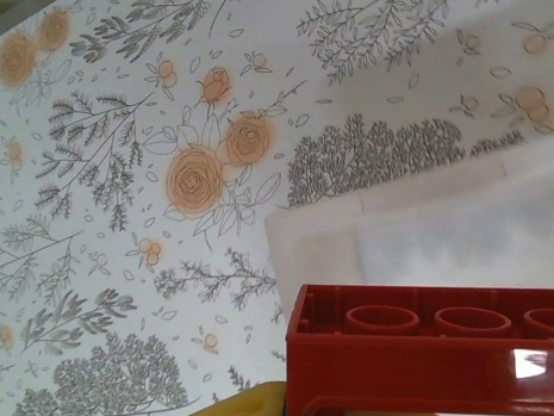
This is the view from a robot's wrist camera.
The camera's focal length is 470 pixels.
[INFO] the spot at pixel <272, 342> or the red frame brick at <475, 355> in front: The red frame brick at <475, 355>.
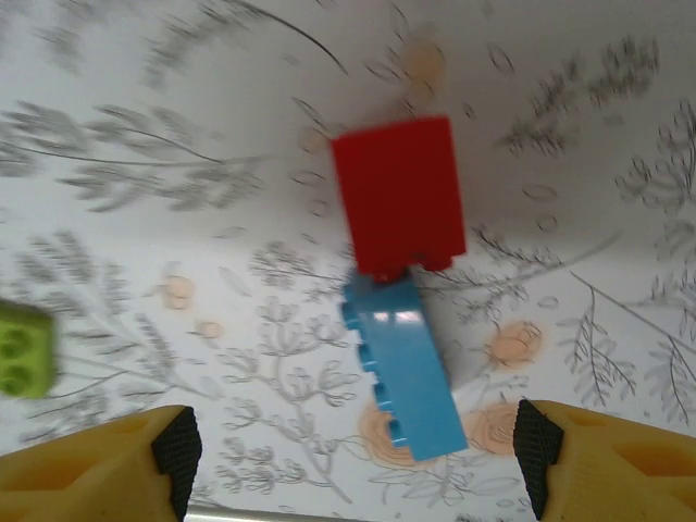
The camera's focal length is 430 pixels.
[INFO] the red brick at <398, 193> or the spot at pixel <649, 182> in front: The red brick at <398, 193>.
